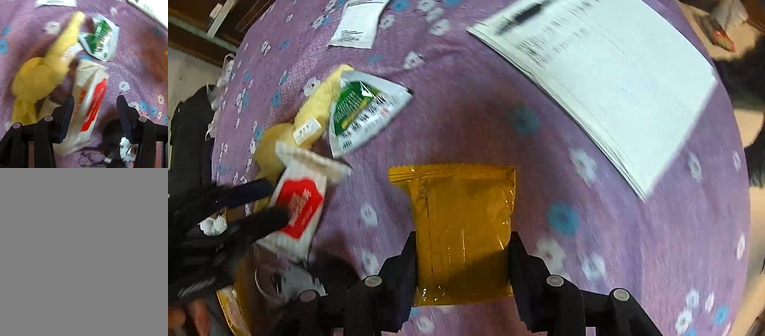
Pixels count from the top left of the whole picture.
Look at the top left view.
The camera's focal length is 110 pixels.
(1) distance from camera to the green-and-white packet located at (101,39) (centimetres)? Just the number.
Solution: 15.2
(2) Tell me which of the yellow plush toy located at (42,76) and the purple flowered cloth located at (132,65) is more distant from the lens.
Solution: purple flowered cloth
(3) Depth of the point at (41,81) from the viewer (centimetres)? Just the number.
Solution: 12.0
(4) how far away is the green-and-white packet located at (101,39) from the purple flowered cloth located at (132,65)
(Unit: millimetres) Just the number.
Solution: 69
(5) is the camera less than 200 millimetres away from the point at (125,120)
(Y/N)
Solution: Y
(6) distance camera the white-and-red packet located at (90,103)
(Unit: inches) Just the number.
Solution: 5.3
